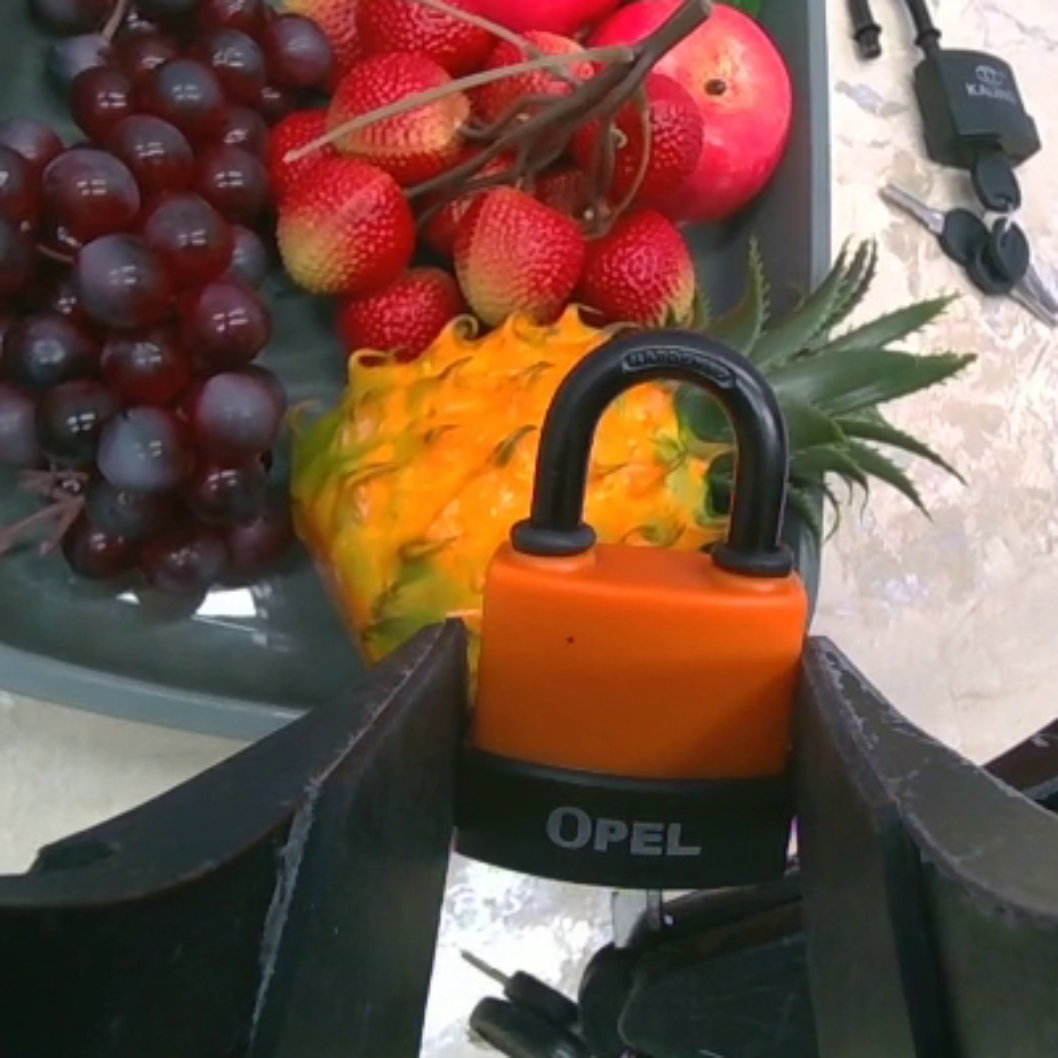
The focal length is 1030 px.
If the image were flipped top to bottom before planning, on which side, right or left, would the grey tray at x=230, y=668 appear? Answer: left
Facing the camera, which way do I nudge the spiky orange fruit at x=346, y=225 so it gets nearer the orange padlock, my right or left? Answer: left
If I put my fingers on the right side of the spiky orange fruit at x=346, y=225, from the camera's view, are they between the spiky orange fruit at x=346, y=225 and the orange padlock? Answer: yes
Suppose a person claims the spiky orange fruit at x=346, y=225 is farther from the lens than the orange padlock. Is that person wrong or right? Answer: right
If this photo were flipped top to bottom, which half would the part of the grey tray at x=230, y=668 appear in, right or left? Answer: left
